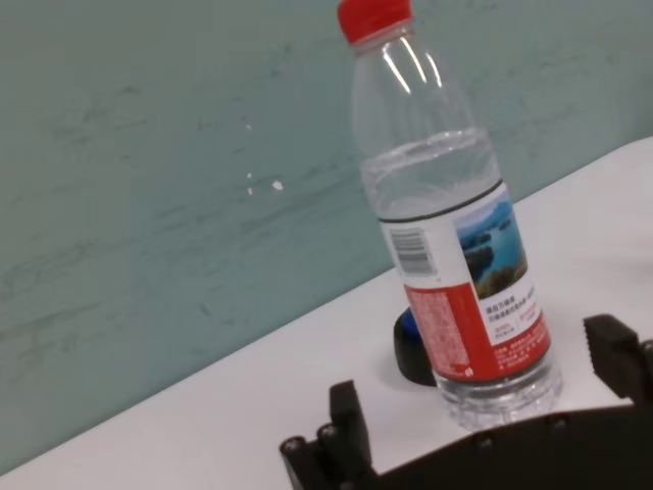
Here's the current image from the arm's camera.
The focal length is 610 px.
Q: Could you check if the point at [359, 80] is closer to the camera than 200 mm?
A: Nope.
Q: i need the depth for the point at [356, 112]
[millimeters]
A: 293 mm.
Q: Which of the two, the point at [625, 139] or the point at [197, 442], is further from the camera?
A: The point at [625, 139].
Q: Where along the depth axis is the point at [489, 226], counting from the camera? [millimeters]
A: 282 mm.
Q: distance from the point at [407, 391] to the point at [207, 278]? [millimeters]
A: 229 mm.
Q: depth of the point at [407, 391]
[millimeters]
A: 394 mm.
Q: Could you estimate how far the point at [207, 278] is from the camera? [millimeters]
A: 544 mm.
Q: How long would a straight line from the point at [489, 226] to the point at [356, 112] be? [millimeters]
A: 82 mm.
